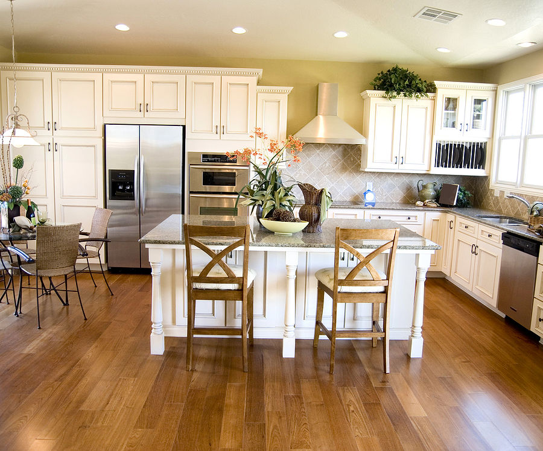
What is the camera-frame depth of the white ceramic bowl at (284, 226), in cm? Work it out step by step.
Edges: (260, 221), (308, 224)
True size across the line of sight ≈ 34.1 cm
Apparent size = √((308 − 260)² + (224 − 221)²) = 48 px
Focal length ≈ 460 px
Depth = focal length × true size ÷ apparent size = 460 × 34.1 ÷ 48 = 326.8 cm
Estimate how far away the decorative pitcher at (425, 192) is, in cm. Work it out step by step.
Edges: (423, 180), (423, 201)
True size across the line of sight ≈ 27.7 cm
Apparent size = 201 − 180 = 21 px
Depth = focal length × true size ÷ apparent size = 460 × 27.7 ÷ 21 = 606.8 cm
